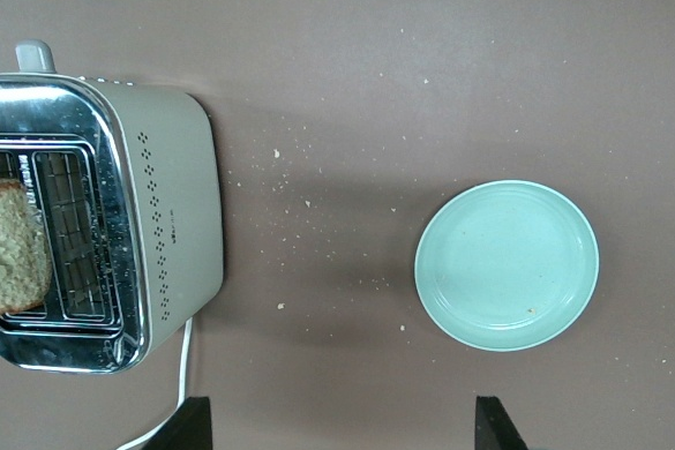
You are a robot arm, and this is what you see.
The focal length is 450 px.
which is closer to the gripper fingertips, the mint-green plate located at (x=509, y=261) or the toaster located at (x=111, y=157)?
The toaster

moving the bread slice located at (x=24, y=246) right: does that increase its distance from the gripper?
No

Should the toaster located at (x=111, y=157) go down or up in the frame in order to reach the bread slice located at (x=24, y=246)?
Down

